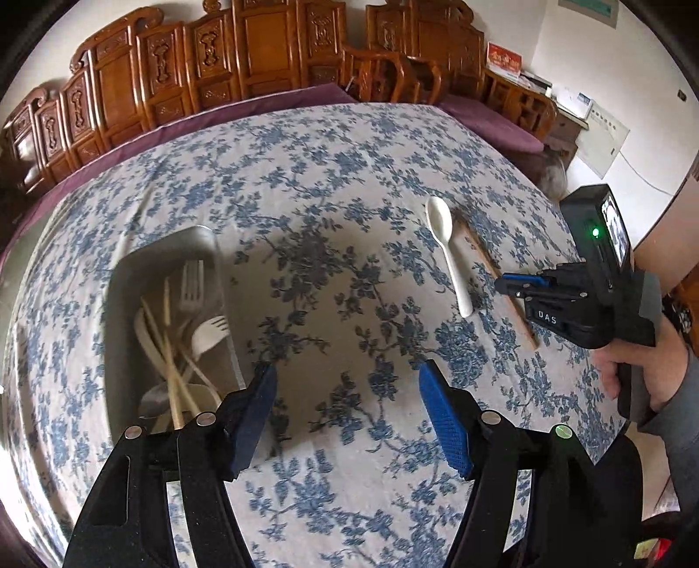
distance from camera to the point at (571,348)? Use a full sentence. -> The point at (571,348) has a depth from the camera of 0.231 metres.
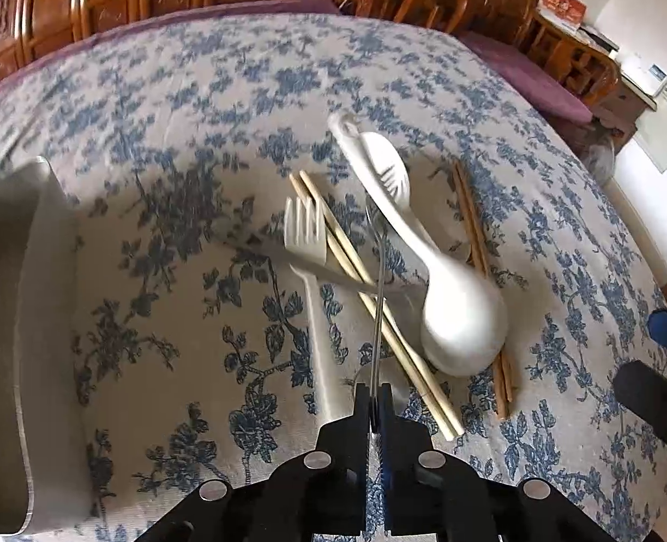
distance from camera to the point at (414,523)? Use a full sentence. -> The point at (414,523) has a depth from the camera of 0.059 metres.
